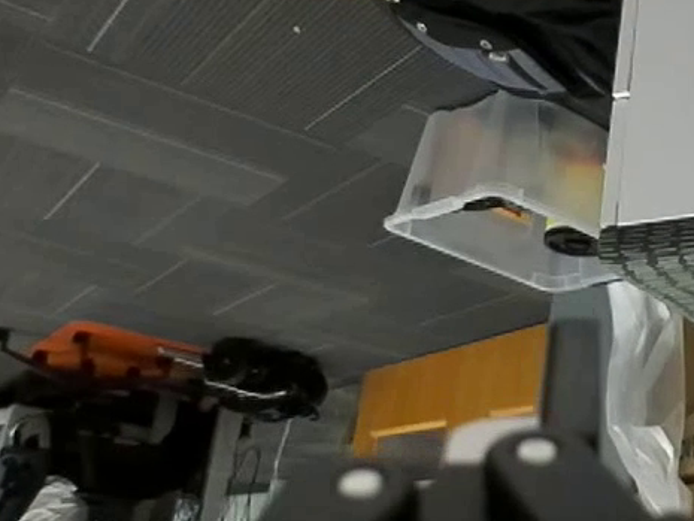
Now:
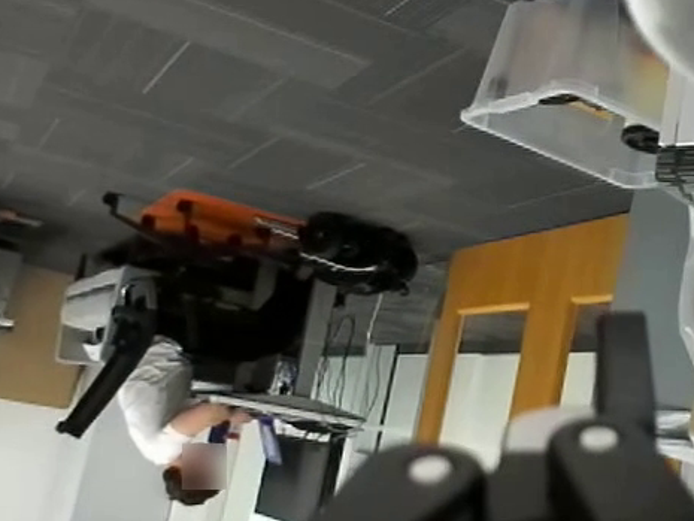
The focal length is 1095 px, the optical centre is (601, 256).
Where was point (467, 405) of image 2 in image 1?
out of view
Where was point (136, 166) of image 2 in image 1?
[31, 298]
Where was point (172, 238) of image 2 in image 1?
[66, 373]
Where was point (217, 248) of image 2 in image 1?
[113, 382]
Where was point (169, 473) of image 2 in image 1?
out of view
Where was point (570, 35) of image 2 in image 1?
[493, 140]
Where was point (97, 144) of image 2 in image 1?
out of view
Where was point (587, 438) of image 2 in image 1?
on the gripper
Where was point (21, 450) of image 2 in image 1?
out of view
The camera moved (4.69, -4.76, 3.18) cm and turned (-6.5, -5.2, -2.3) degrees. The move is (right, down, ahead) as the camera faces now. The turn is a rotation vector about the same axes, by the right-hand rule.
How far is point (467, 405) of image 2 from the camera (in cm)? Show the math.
In image 1: out of view, so can't triangulate
Depth ≈ 489.6 cm
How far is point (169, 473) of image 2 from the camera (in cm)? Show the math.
In image 1: out of view, so can't triangulate
Depth ≈ 508.8 cm
